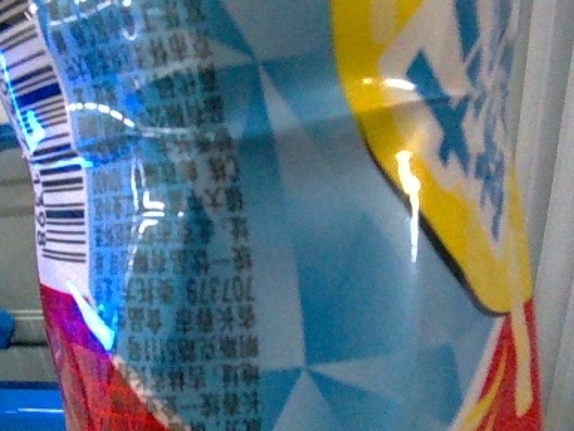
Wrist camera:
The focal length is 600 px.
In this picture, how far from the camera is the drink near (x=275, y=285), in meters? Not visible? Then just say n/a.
0.057
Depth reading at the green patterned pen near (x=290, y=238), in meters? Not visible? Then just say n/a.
n/a
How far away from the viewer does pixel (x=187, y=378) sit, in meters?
0.057
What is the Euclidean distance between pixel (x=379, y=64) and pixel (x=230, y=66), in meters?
0.015
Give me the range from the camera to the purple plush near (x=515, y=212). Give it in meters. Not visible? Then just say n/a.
n/a
